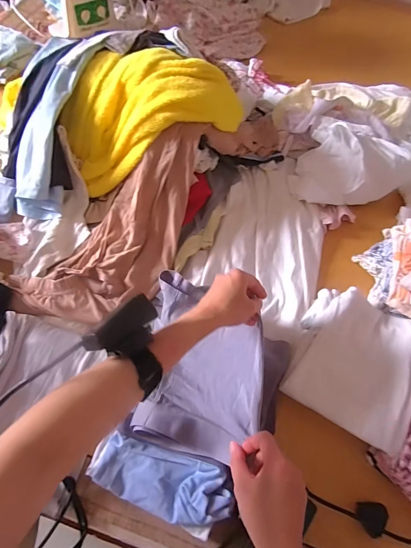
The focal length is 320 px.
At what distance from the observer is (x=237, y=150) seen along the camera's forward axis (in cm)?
64.3

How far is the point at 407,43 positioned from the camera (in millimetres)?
1119

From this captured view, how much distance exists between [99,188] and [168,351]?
0.40 m

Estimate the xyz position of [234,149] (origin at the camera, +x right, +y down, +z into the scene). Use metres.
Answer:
(0.057, -0.248, 0.634)

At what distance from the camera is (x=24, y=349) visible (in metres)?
0.46

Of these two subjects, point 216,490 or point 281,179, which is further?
point 281,179

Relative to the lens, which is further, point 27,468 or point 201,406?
point 201,406

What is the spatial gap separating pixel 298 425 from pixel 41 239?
1.721 feet

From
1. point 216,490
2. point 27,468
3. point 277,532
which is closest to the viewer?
point 27,468

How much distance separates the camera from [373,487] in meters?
0.47

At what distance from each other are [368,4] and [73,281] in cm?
145.9

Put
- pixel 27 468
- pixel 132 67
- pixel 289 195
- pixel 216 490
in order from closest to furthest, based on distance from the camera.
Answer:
pixel 27 468 → pixel 216 490 → pixel 132 67 → pixel 289 195

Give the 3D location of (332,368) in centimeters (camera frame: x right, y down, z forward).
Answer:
(19.6, 14.6, 50.4)

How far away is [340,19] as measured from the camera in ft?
3.67

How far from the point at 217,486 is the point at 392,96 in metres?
0.99

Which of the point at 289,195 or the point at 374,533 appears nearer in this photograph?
the point at 374,533

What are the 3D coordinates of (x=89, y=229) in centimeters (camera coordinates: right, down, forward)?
(-21.3, -8.2, 58.2)

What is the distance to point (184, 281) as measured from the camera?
534 mm

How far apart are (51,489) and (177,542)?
262 mm

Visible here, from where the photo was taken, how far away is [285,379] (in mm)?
498

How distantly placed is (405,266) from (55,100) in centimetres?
63.5

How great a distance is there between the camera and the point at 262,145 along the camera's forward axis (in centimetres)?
69.3

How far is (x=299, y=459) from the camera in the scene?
1.596 ft
